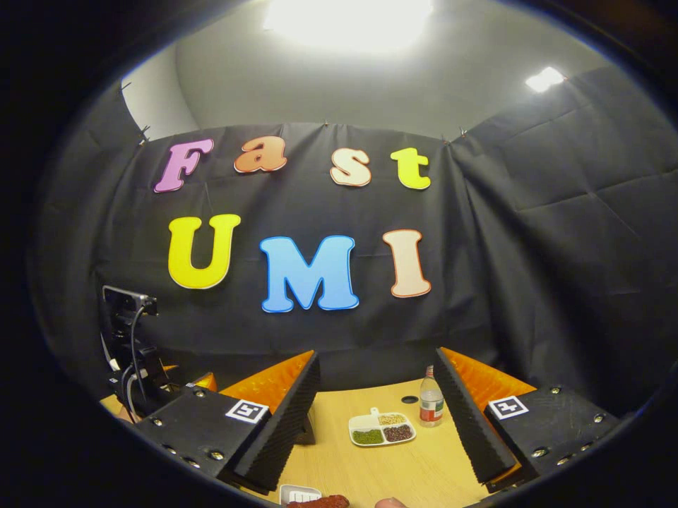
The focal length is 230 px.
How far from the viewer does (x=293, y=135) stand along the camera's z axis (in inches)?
37.20

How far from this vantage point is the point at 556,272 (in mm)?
515

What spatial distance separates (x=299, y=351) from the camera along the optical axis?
68.5 centimetres

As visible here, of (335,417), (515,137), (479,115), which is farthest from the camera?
(479,115)

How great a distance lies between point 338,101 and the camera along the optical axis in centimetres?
138.0

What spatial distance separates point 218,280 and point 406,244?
71.2 cm

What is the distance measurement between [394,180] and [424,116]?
101.7 cm

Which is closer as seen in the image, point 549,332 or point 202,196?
point 549,332

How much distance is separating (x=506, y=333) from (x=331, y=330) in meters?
0.694

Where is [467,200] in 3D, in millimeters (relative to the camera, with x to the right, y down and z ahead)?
(607, -303, 935)

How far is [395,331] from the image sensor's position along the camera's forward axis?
28.76 inches

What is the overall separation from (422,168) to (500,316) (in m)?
0.858

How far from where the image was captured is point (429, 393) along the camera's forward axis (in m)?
0.377

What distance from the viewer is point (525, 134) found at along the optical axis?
2.062 feet

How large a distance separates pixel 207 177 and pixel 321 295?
0.752m

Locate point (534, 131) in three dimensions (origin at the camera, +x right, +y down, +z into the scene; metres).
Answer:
(0.837, -0.650, 0.578)

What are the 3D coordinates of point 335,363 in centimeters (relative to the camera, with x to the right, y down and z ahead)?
(-2.5, 41.3, 68.1)

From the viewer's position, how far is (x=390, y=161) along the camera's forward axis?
0.971 metres

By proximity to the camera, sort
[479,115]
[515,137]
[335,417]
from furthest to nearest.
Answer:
[479,115] → [515,137] → [335,417]

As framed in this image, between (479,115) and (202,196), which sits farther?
(479,115)

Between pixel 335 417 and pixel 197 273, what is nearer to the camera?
pixel 335 417

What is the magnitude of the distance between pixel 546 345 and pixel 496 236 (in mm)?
566

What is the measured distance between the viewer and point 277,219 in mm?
811
